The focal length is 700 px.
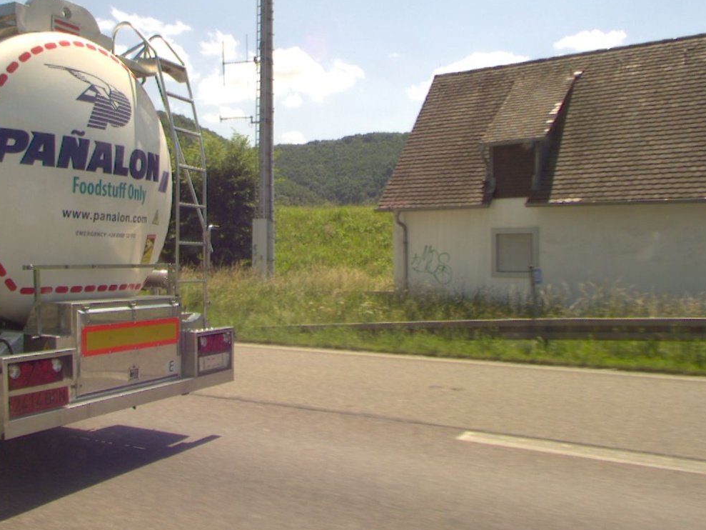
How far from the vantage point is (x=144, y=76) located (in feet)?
16.9

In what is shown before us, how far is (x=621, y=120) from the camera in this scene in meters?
18.2

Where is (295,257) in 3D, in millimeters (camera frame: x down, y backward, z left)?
(-347, -32162, 2729)

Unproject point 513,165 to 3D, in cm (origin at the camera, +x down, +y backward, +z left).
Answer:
(-242, -1823, -397)

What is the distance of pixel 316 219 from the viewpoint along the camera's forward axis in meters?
35.0

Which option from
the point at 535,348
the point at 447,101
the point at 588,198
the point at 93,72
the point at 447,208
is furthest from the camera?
the point at 447,101

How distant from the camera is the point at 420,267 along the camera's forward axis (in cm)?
1959

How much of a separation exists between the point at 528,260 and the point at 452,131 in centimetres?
460

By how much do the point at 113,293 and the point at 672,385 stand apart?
23.5 feet

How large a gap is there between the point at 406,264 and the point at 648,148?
21.1 ft

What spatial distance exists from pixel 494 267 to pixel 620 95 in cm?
533

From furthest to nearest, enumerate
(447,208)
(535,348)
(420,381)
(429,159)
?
(429,159)
(447,208)
(535,348)
(420,381)

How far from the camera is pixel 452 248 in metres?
19.1

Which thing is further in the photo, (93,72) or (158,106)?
(158,106)

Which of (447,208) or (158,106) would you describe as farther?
(447,208)

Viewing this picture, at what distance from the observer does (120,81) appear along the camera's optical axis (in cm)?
487

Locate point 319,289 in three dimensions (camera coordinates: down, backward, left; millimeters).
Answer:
(662, -19782, 991)

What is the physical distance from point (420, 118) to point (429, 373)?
1327 centimetres

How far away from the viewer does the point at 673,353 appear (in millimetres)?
10307

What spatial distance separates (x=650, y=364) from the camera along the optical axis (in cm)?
1006

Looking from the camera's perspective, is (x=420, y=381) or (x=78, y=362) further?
(x=420, y=381)

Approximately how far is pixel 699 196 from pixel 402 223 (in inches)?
278

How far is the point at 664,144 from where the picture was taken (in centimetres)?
1719
